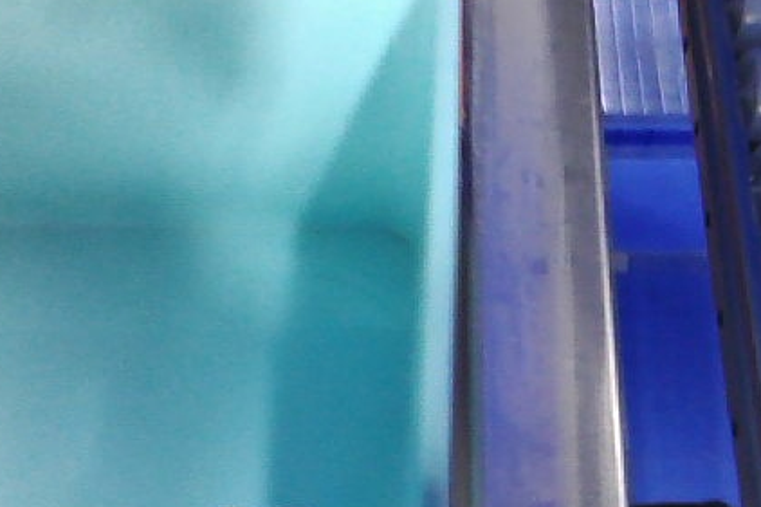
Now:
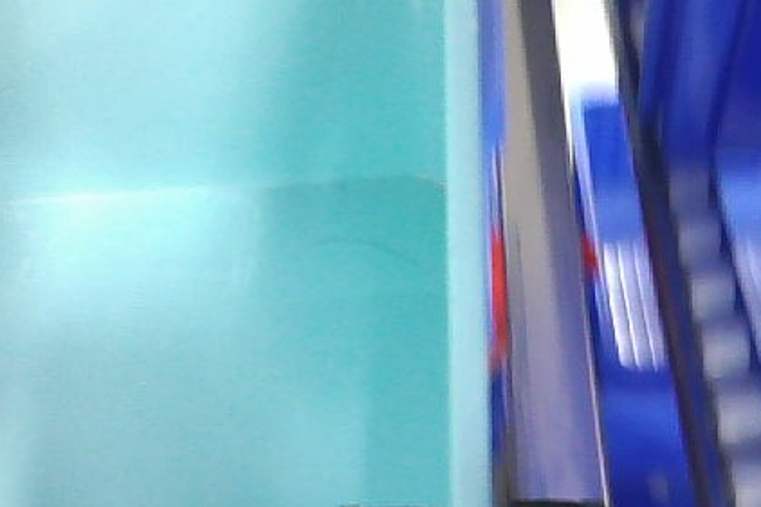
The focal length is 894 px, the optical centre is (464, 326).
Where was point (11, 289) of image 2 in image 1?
out of view
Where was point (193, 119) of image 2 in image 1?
out of view
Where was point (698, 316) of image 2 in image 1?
[753, 27]
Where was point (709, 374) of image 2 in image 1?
out of view
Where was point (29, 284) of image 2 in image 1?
out of view
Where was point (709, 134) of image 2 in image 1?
out of view
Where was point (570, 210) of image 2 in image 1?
out of view
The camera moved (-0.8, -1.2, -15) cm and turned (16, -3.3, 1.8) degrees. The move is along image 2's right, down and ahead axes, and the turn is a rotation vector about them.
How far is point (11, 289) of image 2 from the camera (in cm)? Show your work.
Match in image 1: out of view, so can't triangulate
Depth ~ 23.8 cm
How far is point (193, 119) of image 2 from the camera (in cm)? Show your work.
Match in image 1: out of view, so can't triangulate
Depth ~ 22.8 cm
